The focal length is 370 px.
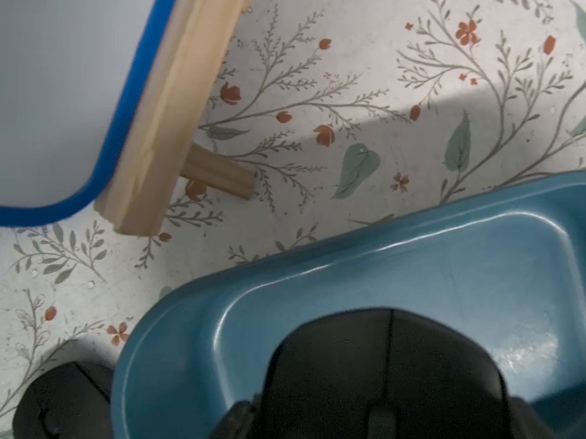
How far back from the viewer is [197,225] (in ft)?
0.741

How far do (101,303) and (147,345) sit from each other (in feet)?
0.273

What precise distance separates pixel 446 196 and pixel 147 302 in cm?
17.7

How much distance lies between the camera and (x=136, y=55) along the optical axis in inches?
5.24

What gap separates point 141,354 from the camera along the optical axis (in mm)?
170

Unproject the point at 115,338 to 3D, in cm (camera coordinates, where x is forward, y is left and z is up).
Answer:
(24.0, 9.5, -6.2)

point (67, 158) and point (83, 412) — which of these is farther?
point (83, 412)

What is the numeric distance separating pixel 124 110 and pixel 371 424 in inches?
4.66

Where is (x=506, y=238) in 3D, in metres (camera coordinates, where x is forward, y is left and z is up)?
(0.193, -0.121, -0.010)

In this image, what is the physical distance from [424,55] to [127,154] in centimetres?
15.3

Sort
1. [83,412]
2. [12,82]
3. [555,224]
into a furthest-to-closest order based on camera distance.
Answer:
[83,412] → [555,224] → [12,82]

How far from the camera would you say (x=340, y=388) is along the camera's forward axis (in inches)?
2.94

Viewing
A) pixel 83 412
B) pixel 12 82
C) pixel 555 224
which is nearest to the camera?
pixel 12 82

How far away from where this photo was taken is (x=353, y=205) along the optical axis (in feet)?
0.685

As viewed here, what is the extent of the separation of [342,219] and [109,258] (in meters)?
0.131

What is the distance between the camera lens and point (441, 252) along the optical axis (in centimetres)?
20.0

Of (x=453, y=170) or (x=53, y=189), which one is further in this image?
(x=453, y=170)

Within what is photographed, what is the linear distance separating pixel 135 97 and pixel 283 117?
9.0 cm

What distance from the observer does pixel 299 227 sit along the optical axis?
0.707 ft

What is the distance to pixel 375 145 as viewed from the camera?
0.204 metres

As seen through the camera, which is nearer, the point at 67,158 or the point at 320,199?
the point at 67,158

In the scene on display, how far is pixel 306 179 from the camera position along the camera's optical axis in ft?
0.697

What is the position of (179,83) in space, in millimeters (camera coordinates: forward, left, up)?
(130, 35, 41)
